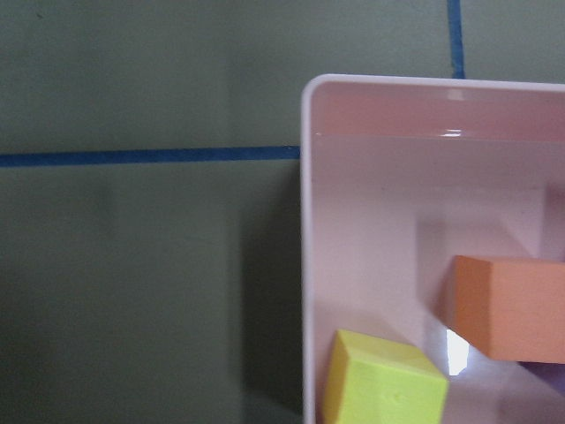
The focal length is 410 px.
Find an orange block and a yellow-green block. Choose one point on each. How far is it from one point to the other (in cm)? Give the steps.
Orange block: pixel (508, 298), depth ≈ 25.6 cm
Yellow-green block: pixel (383, 382), depth ≈ 26.0 cm
Gap across the image ≈ 9.4 cm
Depth gap = 26.0 - 25.6 = 0.4 cm
Straight-line distance = sqrt(gap across the image^2 + depth gap^2) = sqrt(9.4^2 + 0.4^2) = 9.4 cm
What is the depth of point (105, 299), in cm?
31.6
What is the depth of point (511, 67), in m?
0.317
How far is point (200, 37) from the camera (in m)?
0.317
